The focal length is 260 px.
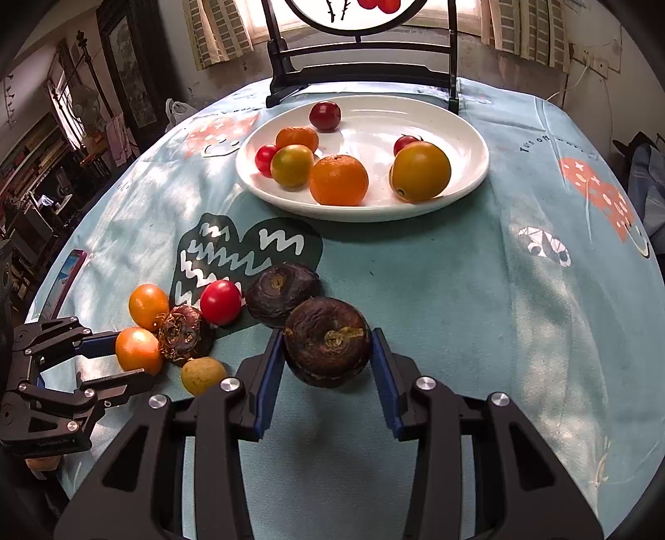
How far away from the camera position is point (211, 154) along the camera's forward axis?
1.062 ft

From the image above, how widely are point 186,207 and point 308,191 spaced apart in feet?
0.49

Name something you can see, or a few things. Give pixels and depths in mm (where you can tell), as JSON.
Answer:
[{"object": "dark brown water chestnut", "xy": [326, 347]}, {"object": "phone", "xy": [69, 265]}, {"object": "black wooden stand", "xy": [361, 70], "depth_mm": 367}, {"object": "white oval plate", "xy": [361, 212], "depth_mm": 157}]

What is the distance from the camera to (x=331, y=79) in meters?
0.40

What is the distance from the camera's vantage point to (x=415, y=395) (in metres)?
0.07

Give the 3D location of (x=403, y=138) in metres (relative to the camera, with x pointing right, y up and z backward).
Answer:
(0.071, 0.126, -0.212)

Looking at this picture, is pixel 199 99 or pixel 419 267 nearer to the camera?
pixel 419 267

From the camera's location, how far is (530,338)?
0.12 metres

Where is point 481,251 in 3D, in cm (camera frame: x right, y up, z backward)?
(11.1, 1.5, -16.2)

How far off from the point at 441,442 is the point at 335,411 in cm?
8.2

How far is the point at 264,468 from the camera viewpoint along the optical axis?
10.5 centimetres

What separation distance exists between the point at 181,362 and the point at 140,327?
0.143 ft

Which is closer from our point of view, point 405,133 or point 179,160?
point 405,133

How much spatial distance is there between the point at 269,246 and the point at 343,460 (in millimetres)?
155

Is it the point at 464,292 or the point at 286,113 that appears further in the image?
the point at 286,113

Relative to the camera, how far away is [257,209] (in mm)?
221

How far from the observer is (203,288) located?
186 millimetres

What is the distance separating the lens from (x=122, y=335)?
5.19 inches
